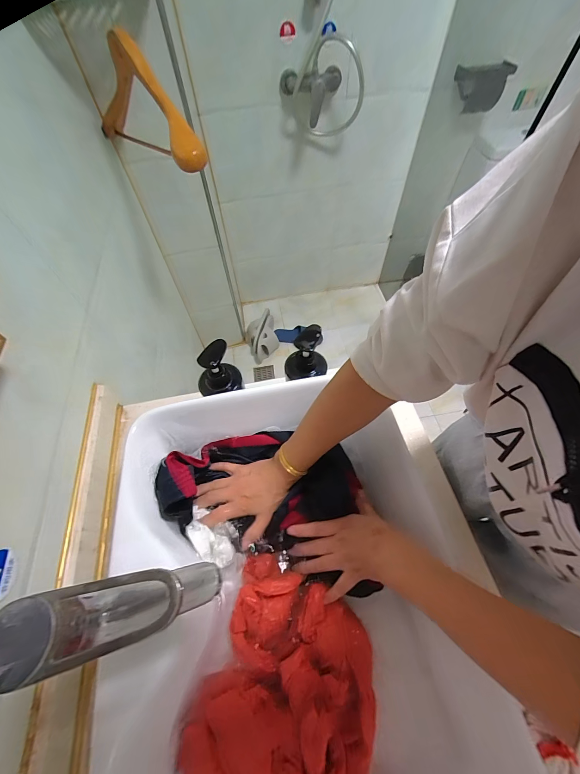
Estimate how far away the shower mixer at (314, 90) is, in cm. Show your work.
Endpoints: (313, 69), (313, 128)
True size ≈ 21.0 cm
Size in the image = 128 − 69 = 59 px
Focal length ≈ 300 px
Depth = focal length × true size ÷ size in the image = 300 × 21.0 ÷ 59 = 106.8 cm
